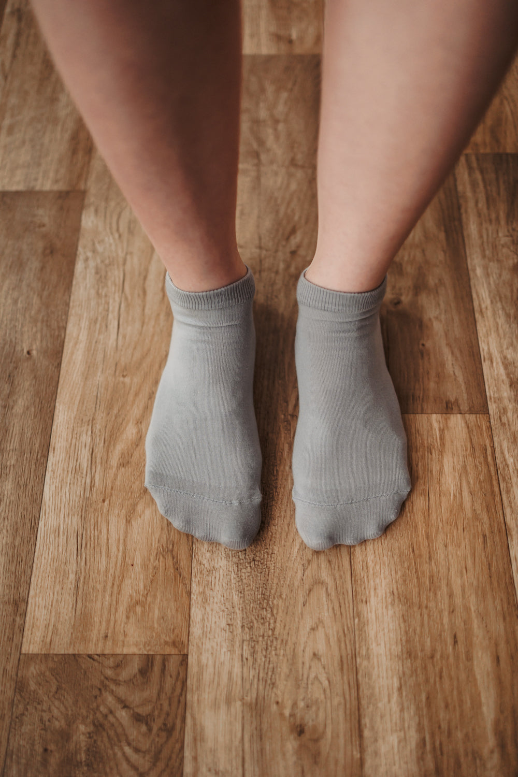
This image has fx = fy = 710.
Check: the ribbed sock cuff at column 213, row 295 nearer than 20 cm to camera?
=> No
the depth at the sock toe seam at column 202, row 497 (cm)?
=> 57.7 cm
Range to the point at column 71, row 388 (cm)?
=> 64.3 cm
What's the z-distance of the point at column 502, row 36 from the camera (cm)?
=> 40.7 cm
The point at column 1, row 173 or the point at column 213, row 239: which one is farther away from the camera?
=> The point at column 1, row 173
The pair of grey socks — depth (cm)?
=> 58.2 cm
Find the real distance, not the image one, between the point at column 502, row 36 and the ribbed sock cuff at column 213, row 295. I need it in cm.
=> 26.8 cm
